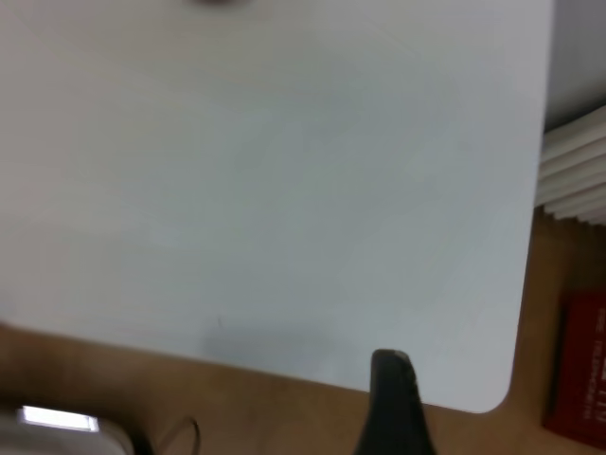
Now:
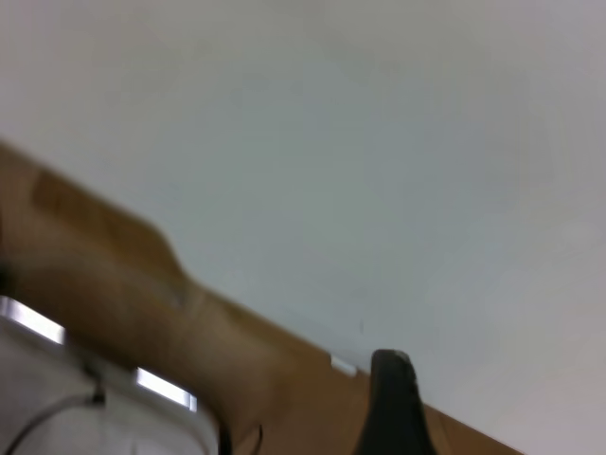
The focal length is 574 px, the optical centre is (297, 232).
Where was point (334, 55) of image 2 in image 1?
[108, 39]
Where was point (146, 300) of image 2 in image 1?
out of view
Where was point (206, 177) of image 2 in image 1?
out of view
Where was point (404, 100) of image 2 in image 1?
[199, 74]
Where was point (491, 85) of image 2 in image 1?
[286, 40]
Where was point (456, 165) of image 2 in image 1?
[271, 130]
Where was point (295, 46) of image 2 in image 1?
[61, 38]
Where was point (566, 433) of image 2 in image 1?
[441, 370]
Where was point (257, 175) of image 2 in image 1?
[52, 192]
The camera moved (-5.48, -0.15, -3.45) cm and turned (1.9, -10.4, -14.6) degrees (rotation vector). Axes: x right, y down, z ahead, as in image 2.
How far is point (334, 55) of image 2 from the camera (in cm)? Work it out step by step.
Match in image 1: (108, 39)
Lens distortion: small
Corrected for the turn = (108, 39) rotated by (-1.9, 10.4, 14.6) degrees = (268, 39)
Disparity in x = 268 − 334 = -66 px
Pixels from centre = 268 − 297 = -29 px
Depth = (focal length × move right − pixels from centre × move ahead) / disparity = (574 × (-5.48) − (-29) × (-3.45)) / (-66) = (-3145.52 − 100.05) / (-66) = -3245.57 / (-66) = 49.2 cm
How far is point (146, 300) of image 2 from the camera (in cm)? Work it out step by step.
Match in image 1: out of view, so can't triangulate
Depth ≈ 46.6 cm
